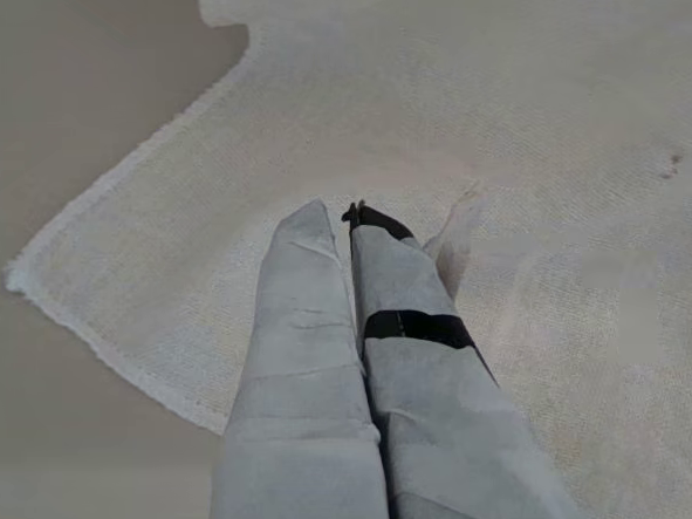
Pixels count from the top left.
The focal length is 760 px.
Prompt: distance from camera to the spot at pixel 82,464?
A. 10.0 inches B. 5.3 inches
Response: A. 10.0 inches

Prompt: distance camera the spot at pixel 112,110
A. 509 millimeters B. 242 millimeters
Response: B. 242 millimeters

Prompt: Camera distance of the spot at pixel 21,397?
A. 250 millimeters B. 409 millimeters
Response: A. 250 millimeters

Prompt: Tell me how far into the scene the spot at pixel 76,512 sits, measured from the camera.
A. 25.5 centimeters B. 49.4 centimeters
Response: A. 25.5 centimeters

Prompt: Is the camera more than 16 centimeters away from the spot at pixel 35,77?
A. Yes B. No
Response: A. Yes

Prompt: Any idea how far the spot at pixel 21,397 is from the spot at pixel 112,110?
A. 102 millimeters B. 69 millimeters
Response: A. 102 millimeters

